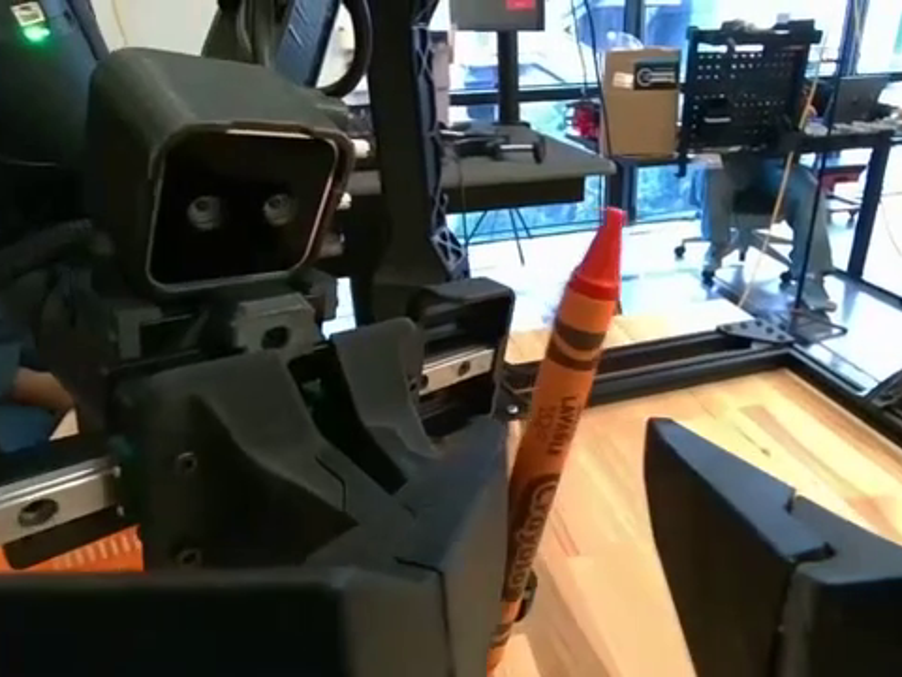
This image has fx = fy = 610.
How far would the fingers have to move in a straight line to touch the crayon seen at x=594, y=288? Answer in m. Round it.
About 0.03m.
